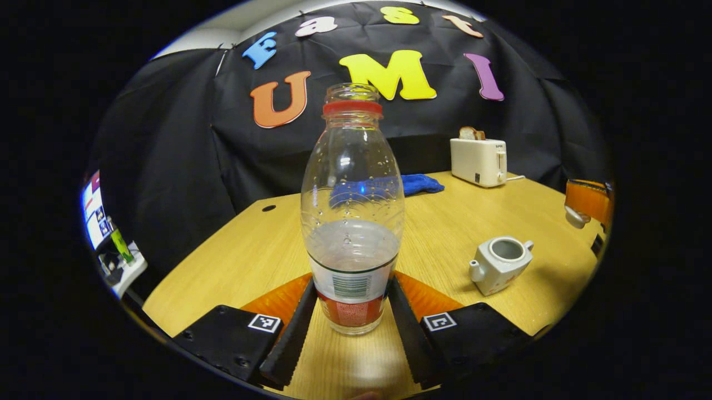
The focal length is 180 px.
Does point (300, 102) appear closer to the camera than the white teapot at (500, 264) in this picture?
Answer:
nope
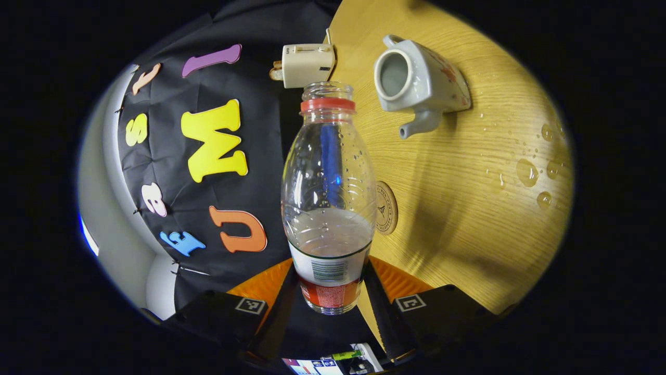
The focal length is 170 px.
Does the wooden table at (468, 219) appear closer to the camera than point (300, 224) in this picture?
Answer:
nope
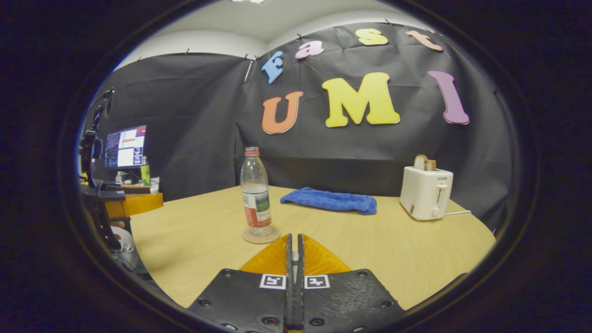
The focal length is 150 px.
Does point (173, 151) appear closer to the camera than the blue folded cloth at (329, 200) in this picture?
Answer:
nope
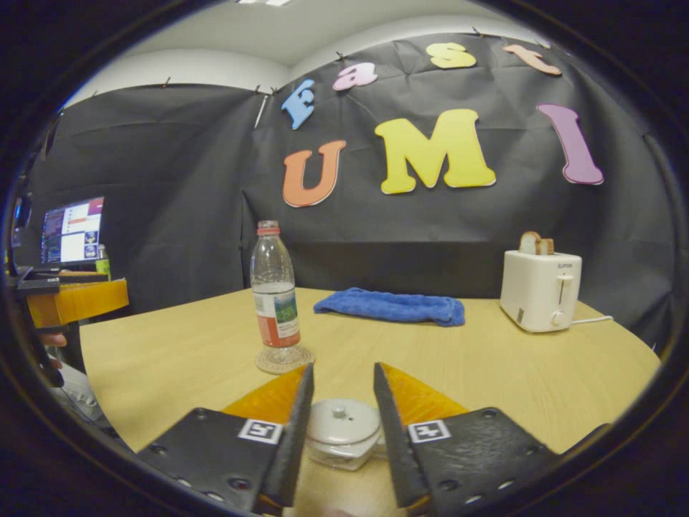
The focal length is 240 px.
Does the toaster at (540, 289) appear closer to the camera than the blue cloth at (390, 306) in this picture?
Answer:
yep
